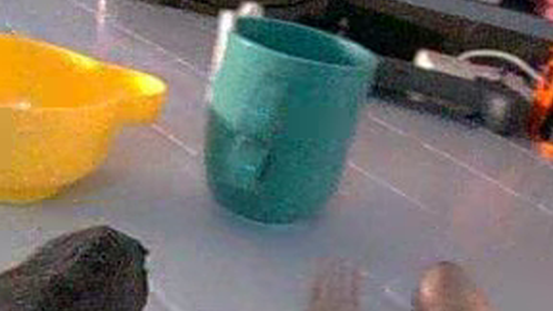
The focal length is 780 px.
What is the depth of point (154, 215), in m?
0.38
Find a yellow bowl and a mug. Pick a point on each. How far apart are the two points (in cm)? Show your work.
Yellow bowl: at (8, 116), depth ≈ 31.1 cm
Mug: at (290, 85), depth ≈ 35.1 cm
Gap in the image plane ≈ 11.3 cm
Depth gap = 35.1 - 31.1 = 4.0 cm
Straight-line distance = √(gap in the image plane² + depth gap²) = √(11.3² + 4.0²) = 12.0 cm
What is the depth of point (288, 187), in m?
0.38
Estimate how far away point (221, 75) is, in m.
0.37
